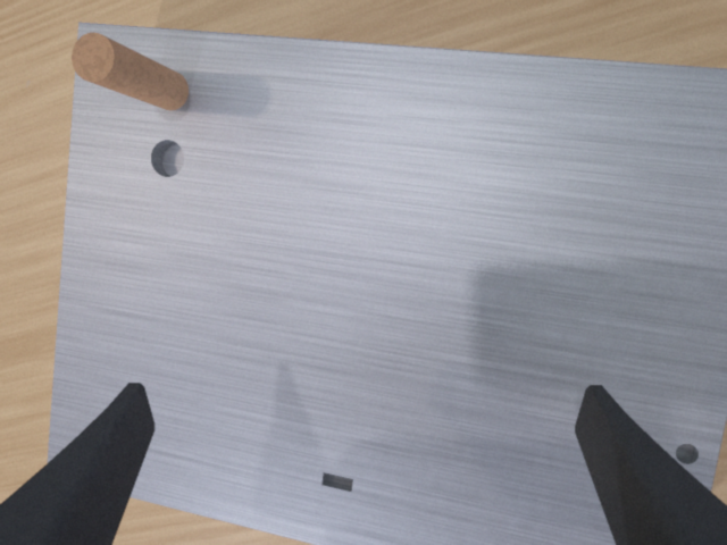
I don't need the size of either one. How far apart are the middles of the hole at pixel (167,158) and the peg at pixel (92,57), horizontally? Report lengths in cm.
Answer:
2.1
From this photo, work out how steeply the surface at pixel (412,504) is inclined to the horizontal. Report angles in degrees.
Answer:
0
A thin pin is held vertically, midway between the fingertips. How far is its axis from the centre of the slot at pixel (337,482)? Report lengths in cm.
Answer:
4.8
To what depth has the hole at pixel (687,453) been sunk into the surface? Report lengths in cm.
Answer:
0.4
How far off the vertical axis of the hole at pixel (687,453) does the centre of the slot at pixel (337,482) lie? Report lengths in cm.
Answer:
9.8
